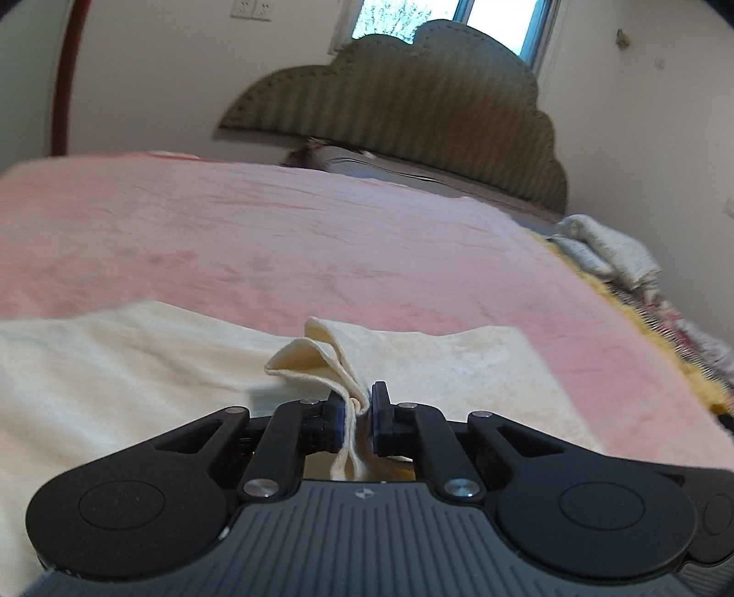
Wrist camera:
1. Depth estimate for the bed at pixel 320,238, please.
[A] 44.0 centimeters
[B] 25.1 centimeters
A
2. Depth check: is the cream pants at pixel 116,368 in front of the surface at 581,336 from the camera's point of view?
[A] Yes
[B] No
A
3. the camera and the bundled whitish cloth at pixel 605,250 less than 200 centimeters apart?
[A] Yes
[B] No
A
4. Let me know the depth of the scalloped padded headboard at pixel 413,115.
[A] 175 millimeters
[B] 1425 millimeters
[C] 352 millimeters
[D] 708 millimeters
B
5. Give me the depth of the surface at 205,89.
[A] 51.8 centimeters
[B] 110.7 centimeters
B
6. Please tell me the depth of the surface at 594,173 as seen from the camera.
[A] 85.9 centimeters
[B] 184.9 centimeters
B
